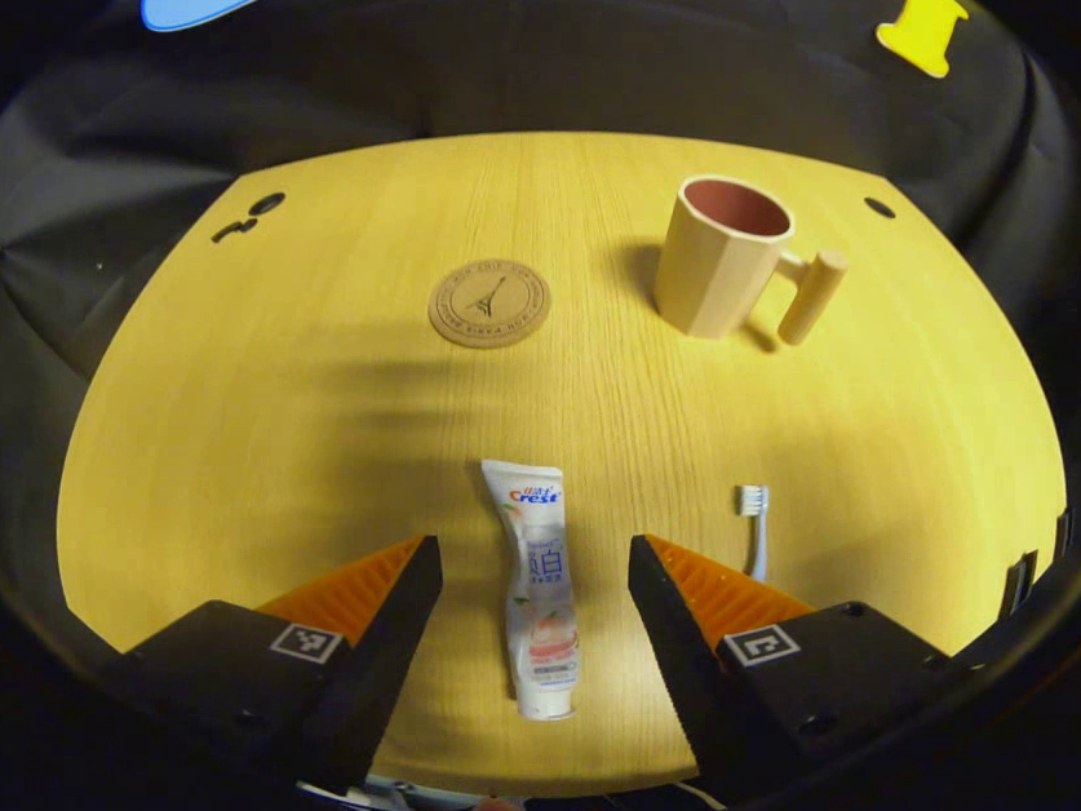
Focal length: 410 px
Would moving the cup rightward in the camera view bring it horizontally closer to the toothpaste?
no
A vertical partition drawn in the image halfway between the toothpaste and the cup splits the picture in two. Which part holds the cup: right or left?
right
